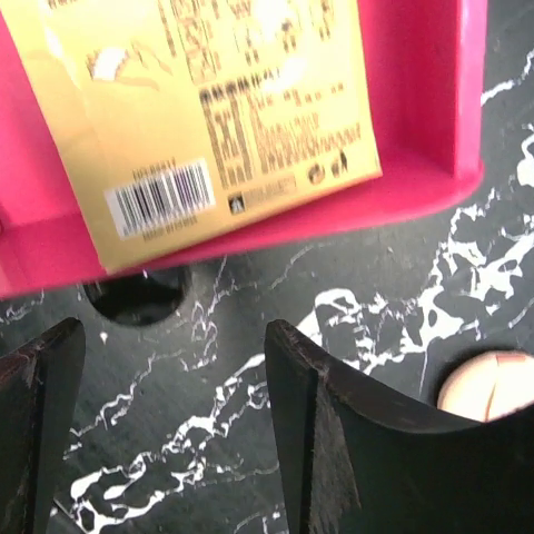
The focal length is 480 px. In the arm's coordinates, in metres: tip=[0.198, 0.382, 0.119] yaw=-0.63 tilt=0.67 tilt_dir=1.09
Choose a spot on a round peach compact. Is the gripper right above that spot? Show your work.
Round peach compact: at (500, 384)
Spot straight below the gripper: (200, 264)
Offset right in the image ≈ 0.149 m
Offset up in the image ≈ -0.056 m
Image right, in the arm's axes = (cos(yaw), sin(yaw)) = (cos(-0.63), sin(-0.63)) = (0.808, -0.589)
Image up, in the arm's axes = (-sin(yaw), cos(yaw)) = (0.589, 0.808)
Move = offset right * image right + offset up * image up = 0.149 * (0.808, -0.589) + (-0.056) * (0.589, 0.808) = (0.087, -0.133) m
Goal = tip + move = (0.198, 0.382) + (0.087, -0.133) = (0.285, 0.249) m
Distance to move = sqrt(0.087^2 + (-0.133)^2) = 0.159 m
Lined up (within 0.02 m)? 0.159 >= 0.02, so no
